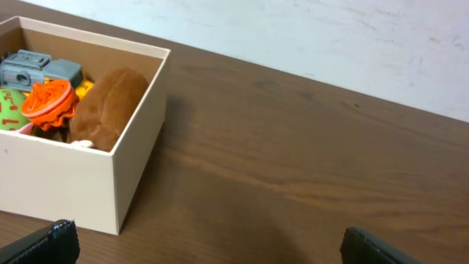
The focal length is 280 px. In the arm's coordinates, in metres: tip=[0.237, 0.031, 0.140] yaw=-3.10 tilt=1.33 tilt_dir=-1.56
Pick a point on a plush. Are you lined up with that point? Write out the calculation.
Plush: at (104, 109)
Spot straight below the gripper: below the picture
Offset right in the picture ≈ -0.091 m
Offset up in the picture ≈ 0.175 m
Picture right, in the arm's axes = (cos(yaw), sin(yaw)) = (cos(-3.10), sin(-3.10)) = (-0.999, -0.042)
Picture up, in the arm's axes = (-sin(yaw), cos(yaw)) = (0.042, -0.999)
Move = offset right · picture right + offset up · picture up = -0.091 · (-0.999, -0.042) + 0.175 · (0.042, -0.999) = (0.098, -0.171) m
Target = tip + move = (0.237, 0.031) + (0.098, -0.171) = (0.335, -0.140) m
Distance to move = √(0.098² + (-0.171)²) = 0.197 m
Lined up (within 0.02 m)? 0.197 ≥ 0.02, so no
